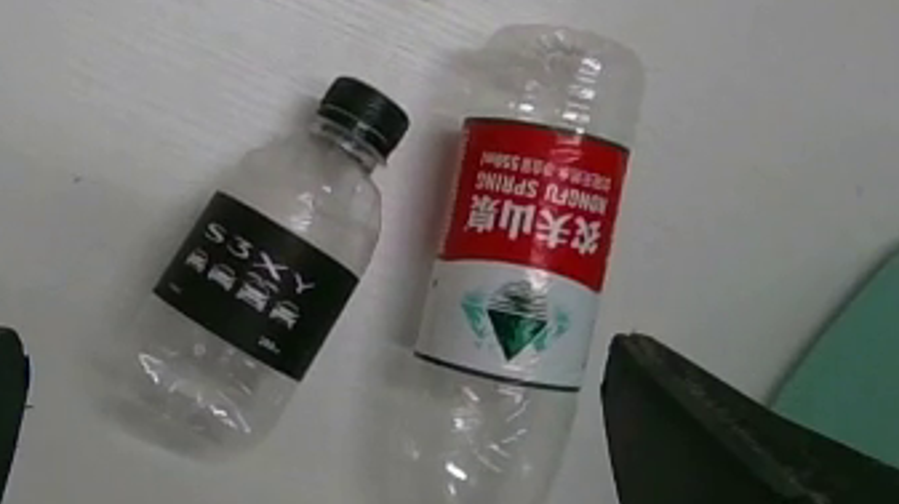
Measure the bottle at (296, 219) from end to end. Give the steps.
Physical size ≈ 15.5 cm
Endpoints: (164, 440), (375, 88)
Apparent size = √((375 − 164)² + (440 − 88)²) = 410 px
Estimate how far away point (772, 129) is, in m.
0.444
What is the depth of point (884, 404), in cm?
37.9
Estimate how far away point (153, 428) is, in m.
0.396
